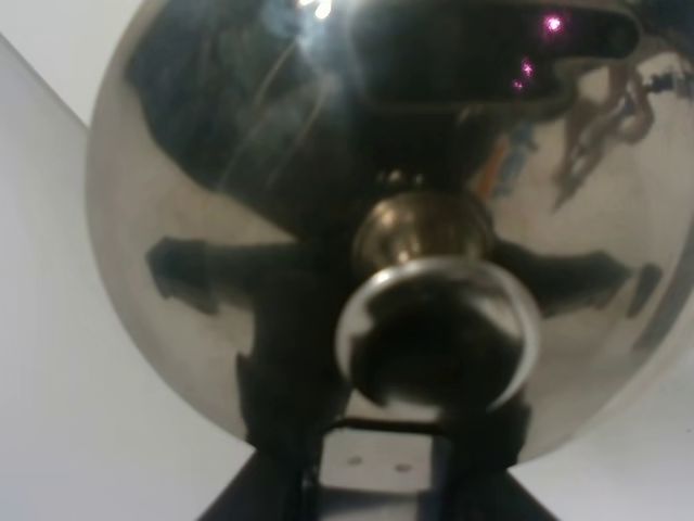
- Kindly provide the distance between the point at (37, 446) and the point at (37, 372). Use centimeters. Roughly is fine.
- 3 centimeters
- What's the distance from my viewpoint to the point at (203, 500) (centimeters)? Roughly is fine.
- 31 centimeters
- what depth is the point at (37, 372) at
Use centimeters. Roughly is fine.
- 31 centimeters
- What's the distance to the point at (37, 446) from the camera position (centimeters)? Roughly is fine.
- 30 centimeters
